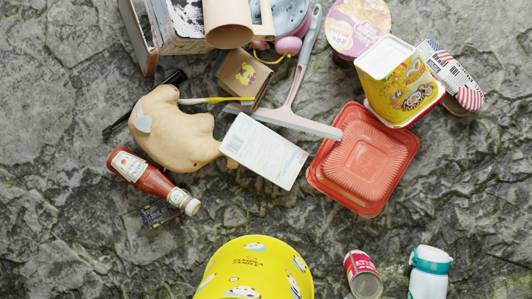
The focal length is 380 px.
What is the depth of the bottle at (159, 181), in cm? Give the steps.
Edges: (110, 153), (197, 211)
Real size across the view ≈ 20.4 cm
Apparent size = √((197 − 110)² + (211 − 153)²) = 105 px
Distance = focal length × real size / apparent size = 380 × 20.4 / 105 = 73.8 cm
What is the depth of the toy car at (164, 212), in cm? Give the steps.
Edges: (148, 228), (182, 210)
Real size across the view ≈ 7.8 cm
Apparent size = √((182 − 148)² + (228 − 210)²) = 38 px
Distance = focal length × real size / apparent size = 380 × 7.8 / 38 = 78.0 cm
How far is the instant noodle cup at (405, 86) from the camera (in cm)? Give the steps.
Edges: (367, 49), (422, 116)
Real size across the view ≈ 14.5 cm
Apparent size = √((422 − 367)² + (116 − 49)²) = 87 px
Distance = focal length × real size / apparent size = 380 × 14.5 / 87 = 63.3 cm
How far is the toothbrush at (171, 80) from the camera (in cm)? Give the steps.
Edges: (102, 134), (184, 72)
Real size across the view ≈ 21.0 cm
Apparent size = √((184 − 102)² + (134 − 72)²) = 103 px
Distance = focal length × real size / apparent size = 380 × 21.0 / 103 = 77.5 cm
